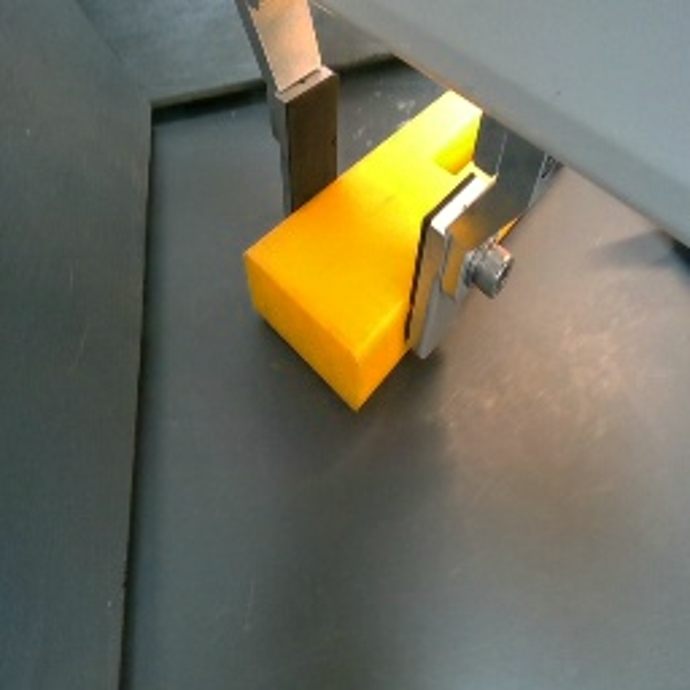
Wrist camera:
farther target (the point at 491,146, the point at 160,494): The point at 160,494.
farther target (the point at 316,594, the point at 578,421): The point at 578,421.
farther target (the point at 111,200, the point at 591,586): The point at 111,200.
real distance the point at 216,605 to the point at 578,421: 4 in.
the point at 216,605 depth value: 4 in.
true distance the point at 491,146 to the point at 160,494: 4 in.
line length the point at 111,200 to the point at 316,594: 5 in.
